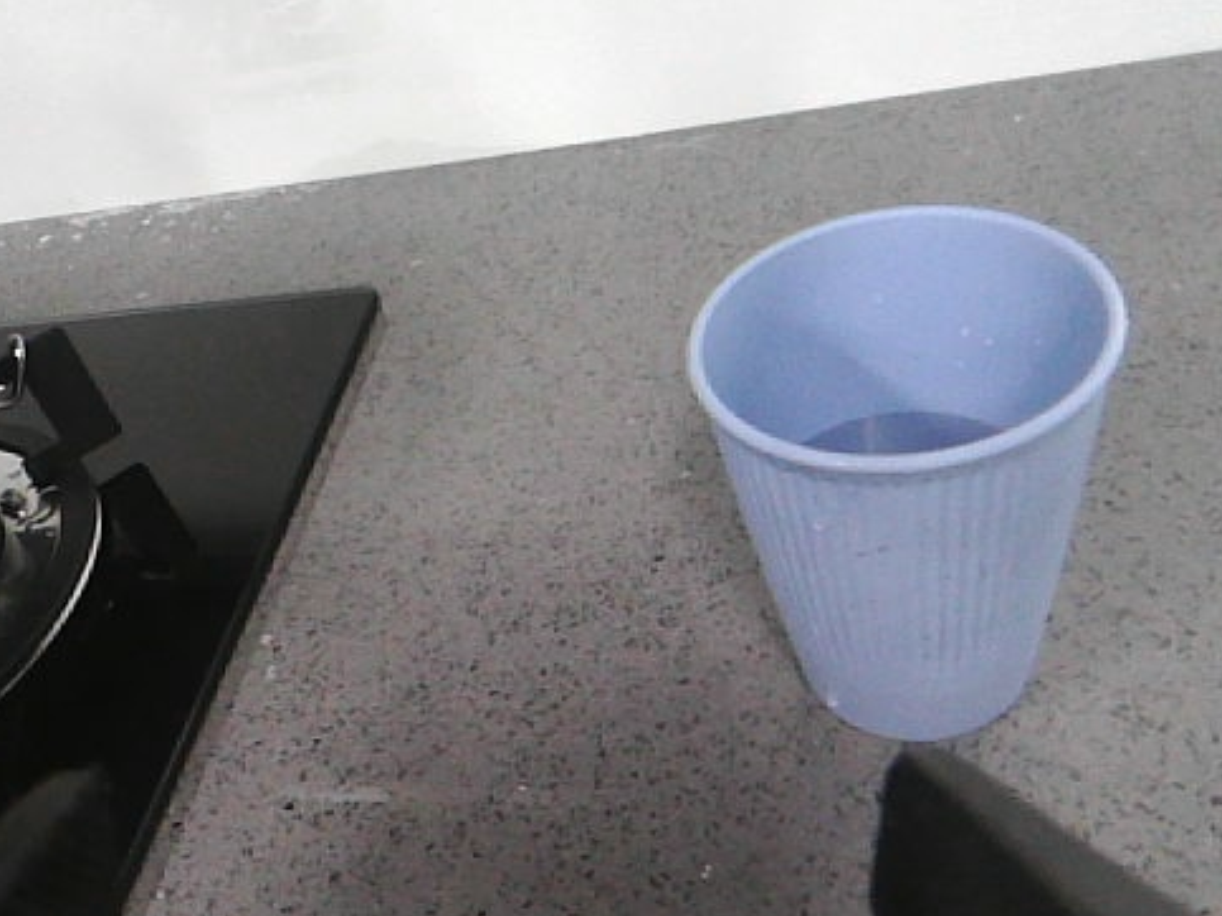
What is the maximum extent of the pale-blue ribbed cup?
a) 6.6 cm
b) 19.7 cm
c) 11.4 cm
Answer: c
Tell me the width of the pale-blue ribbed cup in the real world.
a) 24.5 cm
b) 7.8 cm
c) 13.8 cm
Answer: b
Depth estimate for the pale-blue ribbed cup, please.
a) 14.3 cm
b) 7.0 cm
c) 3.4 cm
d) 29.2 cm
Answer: d
